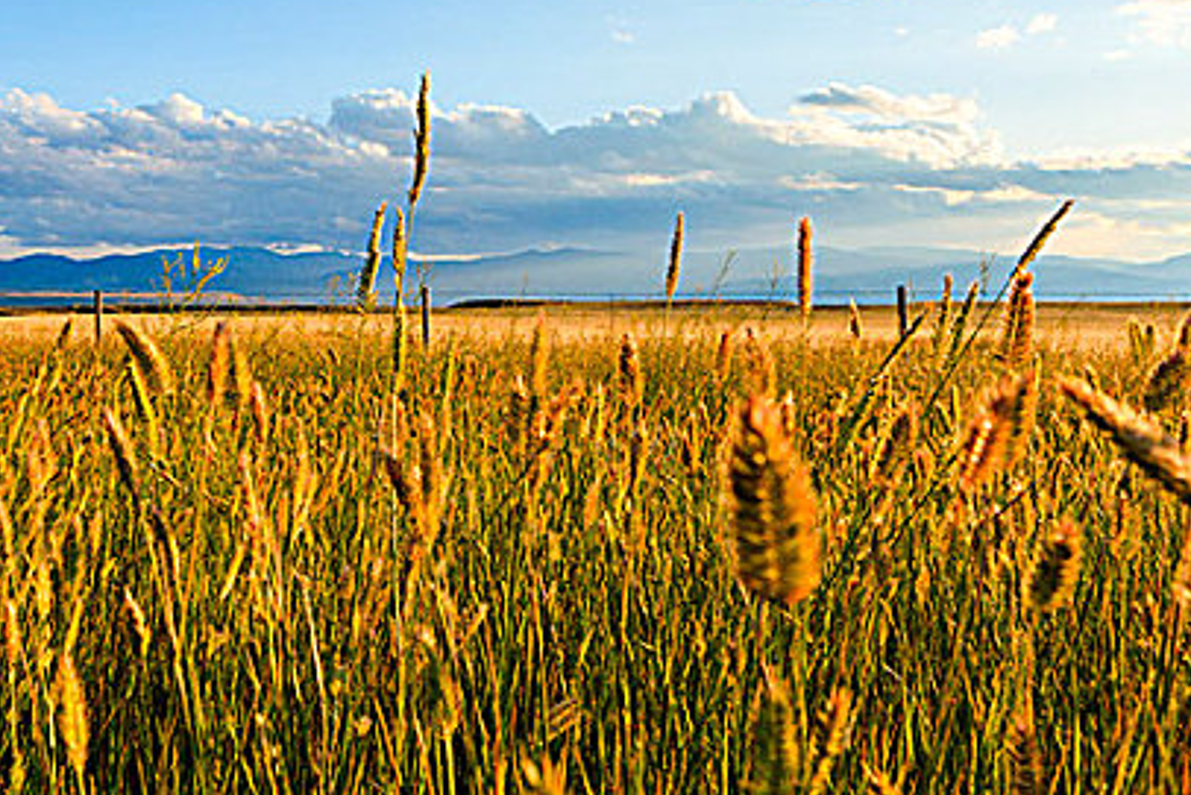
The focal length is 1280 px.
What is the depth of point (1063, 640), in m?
0.379
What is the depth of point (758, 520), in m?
0.290
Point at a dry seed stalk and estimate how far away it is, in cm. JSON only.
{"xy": [770, 508], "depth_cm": 28.9}
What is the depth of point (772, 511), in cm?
28.9
